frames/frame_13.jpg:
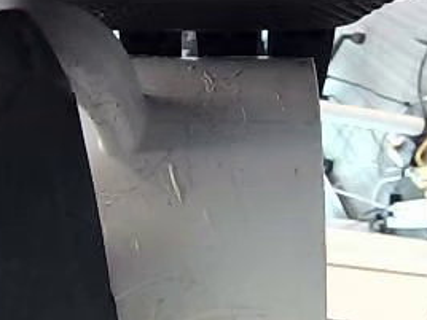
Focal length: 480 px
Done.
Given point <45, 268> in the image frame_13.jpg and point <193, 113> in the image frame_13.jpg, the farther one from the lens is point <193, 113> in the image frame_13.jpg.
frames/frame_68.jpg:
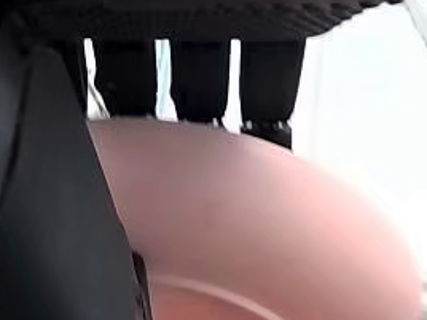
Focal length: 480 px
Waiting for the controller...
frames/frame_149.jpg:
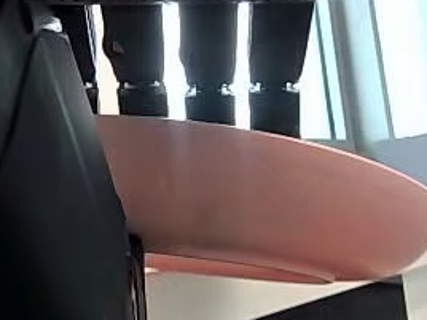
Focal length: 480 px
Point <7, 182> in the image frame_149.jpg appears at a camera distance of 0.054 m.
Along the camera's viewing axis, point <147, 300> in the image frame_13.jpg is 0.091 m out.
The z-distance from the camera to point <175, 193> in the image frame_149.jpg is 0.101 m.
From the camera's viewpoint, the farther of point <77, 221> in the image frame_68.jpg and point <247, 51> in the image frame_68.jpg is point <247, 51> in the image frame_68.jpg.
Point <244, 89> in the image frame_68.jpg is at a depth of 0.134 m.
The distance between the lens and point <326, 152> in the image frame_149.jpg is 0.108 m.
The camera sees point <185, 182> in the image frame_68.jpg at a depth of 0.115 m.
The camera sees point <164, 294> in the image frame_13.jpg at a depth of 0.091 m.
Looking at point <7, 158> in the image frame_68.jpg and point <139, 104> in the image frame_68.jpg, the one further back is point <139, 104> in the image frame_68.jpg.
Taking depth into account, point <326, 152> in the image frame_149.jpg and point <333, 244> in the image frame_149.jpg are 0.021 m apart.
